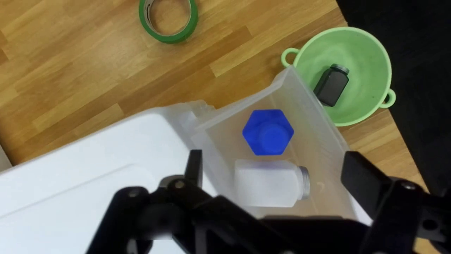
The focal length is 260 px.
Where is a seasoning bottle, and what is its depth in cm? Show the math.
Pixel: (264, 183)
Opposite edges: (234, 182), (309, 185)
Apparent size = √((309 - 234)² + (185 - 182)²) = 75 px
Actual size ≈ 6.7 cm
Distance = focal length · actual size / apparent size = 260 · 6.7 / 75 = 23.2 cm
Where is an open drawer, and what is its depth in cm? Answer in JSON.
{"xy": [313, 120], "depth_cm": 20.7}
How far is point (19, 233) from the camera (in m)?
0.204
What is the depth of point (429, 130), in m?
1.247
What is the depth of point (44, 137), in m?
0.510
